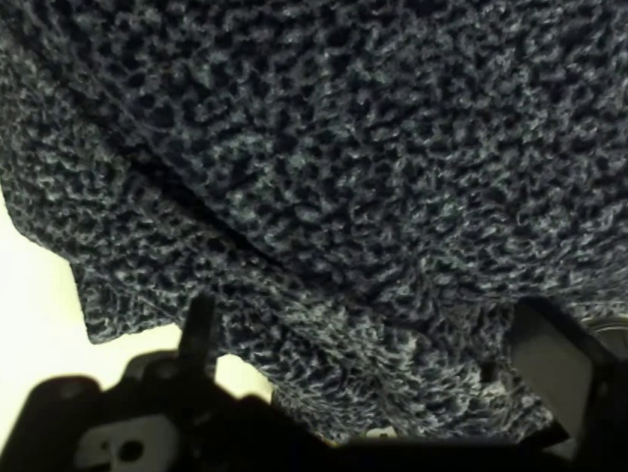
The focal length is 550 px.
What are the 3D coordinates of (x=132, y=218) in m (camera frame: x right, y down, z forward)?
(-0.115, -0.011, 0.339)

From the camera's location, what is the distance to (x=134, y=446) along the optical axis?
0.110 meters

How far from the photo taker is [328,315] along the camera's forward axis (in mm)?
297

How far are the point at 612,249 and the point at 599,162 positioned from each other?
5.3cm

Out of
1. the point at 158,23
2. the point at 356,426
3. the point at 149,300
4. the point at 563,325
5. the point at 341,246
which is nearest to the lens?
the point at 563,325

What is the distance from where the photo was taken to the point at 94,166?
302mm

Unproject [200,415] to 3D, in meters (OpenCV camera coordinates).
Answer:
(-0.020, 0.031, 0.093)

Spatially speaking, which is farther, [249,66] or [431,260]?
[431,260]

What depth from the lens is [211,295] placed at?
34.3cm

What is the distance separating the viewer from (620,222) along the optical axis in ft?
1.066

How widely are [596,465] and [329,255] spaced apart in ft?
0.698

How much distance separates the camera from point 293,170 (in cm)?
27.6

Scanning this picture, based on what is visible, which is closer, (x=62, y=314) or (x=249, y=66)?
(x=249, y=66)

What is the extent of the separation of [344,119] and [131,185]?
0.124m

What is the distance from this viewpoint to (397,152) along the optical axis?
274mm

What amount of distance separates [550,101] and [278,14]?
0.495ft

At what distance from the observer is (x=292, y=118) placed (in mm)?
265

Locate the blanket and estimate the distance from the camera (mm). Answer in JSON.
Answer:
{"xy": [374, 140], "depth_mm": 269}
